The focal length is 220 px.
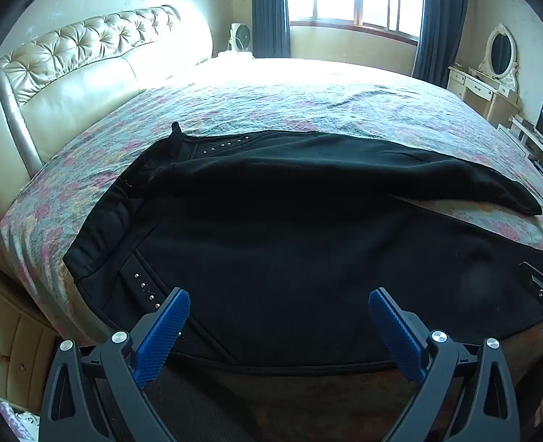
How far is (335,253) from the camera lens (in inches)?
8.21

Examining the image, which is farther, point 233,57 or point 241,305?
point 233,57

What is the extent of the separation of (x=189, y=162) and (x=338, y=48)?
2.998m

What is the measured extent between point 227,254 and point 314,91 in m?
0.635

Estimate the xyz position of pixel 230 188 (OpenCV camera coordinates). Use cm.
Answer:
(-5.2, -4.1, 27.5)

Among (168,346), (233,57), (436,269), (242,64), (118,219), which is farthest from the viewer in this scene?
(233,57)

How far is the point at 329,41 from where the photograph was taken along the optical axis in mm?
2100

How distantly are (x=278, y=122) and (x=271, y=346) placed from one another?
42.8 centimetres

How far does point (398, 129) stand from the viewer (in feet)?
1.458

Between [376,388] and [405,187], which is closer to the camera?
[376,388]

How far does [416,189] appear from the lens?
10.67 inches

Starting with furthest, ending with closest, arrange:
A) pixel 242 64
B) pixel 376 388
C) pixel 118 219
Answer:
pixel 242 64 > pixel 118 219 > pixel 376 388

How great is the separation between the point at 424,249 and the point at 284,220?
0.551 ft

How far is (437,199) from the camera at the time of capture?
0.276 meters

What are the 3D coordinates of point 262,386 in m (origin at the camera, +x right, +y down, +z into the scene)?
(-0.008, 0.134, 0.147)

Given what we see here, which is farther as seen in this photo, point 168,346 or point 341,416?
point 341,416

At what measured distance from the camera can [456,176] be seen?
26.1cm

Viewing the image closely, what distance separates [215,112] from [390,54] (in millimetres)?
2950

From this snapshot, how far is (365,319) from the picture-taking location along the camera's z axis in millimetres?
165

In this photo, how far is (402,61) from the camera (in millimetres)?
2019

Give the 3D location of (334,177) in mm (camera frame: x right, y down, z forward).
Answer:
(78, -54, 266)

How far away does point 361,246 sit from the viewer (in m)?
0.216

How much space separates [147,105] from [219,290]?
0.810 metres
